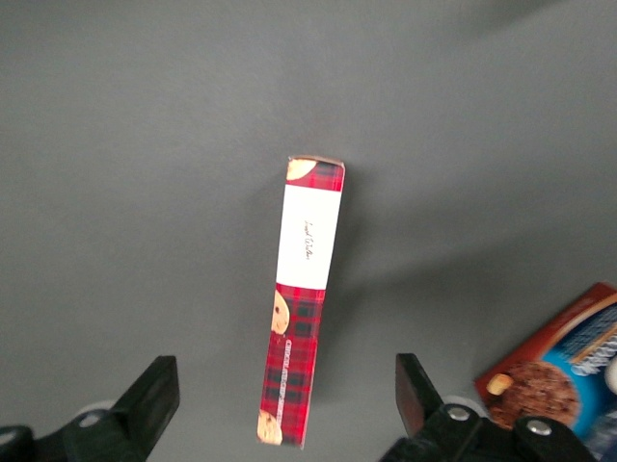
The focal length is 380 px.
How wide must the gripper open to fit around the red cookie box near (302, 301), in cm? 3.6 centimetres
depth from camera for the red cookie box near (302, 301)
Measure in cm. 26.8 centimetres
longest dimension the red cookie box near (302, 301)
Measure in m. 0.219 metres
